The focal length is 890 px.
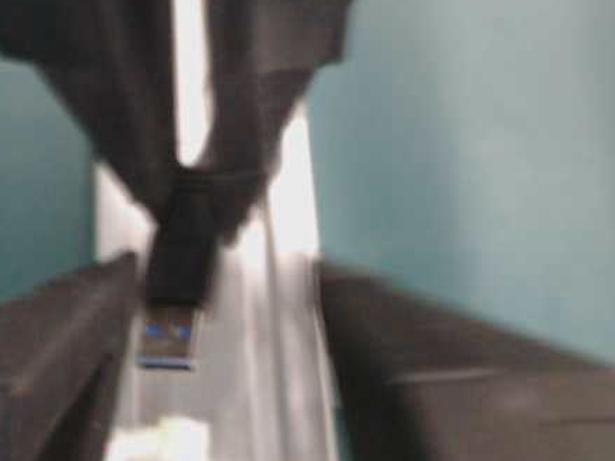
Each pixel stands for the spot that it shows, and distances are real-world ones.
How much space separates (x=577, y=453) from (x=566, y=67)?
0.752ft

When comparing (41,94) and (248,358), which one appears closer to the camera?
(248,358)

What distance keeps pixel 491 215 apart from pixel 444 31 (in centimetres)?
6.6

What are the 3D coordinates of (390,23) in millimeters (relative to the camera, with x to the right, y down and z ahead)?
(27, -68, 295)

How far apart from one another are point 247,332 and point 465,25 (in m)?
0.13

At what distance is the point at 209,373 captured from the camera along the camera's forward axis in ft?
0.78

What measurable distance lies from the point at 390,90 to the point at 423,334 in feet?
0.63

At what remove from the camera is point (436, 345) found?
0.317 ft

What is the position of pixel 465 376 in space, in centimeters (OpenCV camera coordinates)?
(1.5, 1.4, 8.7)

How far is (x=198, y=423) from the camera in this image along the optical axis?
21.9 cm

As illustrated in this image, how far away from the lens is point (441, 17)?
295 mm

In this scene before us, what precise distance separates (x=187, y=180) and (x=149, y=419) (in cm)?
8.5

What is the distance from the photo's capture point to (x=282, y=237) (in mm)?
253

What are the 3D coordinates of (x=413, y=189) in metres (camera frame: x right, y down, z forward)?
(0.032, -0.012, 0.272)

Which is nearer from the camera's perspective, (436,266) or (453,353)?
(453,353)

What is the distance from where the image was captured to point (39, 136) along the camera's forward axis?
28.2cm

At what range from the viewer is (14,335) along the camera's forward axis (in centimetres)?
9.9

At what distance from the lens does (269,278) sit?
0.25 metres

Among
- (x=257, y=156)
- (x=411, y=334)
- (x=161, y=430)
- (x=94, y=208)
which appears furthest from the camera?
(x=94, y=208)

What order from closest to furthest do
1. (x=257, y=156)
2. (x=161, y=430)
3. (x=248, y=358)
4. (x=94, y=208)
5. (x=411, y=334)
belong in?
(x=411, y=334) < (x=257, y=156) < (x=161, y=430) < (x=248, y=358) < (x=94, y=208)

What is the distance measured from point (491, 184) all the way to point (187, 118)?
0.09 metres

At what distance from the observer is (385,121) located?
11.07 inches

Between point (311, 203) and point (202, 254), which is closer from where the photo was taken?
point (202, 254)
